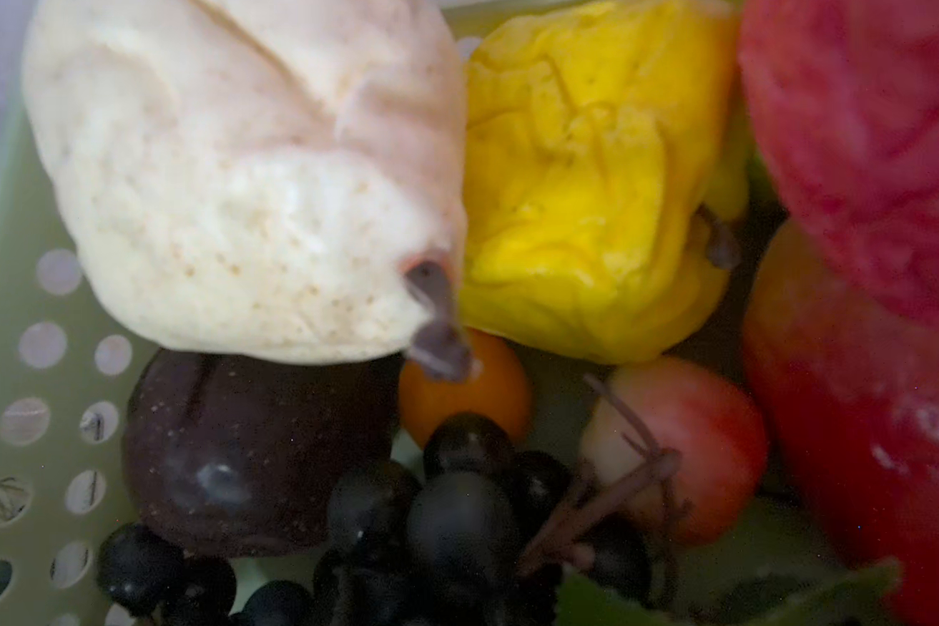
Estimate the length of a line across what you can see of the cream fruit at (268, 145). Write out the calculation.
True span ≈ 5.9 cm
Opposite edges: (36, 145), (464, 145)
Span in pixels = 464 − 36 = 428 px
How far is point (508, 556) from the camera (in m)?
0.076
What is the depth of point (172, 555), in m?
0.110
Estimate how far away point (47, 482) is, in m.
0.104
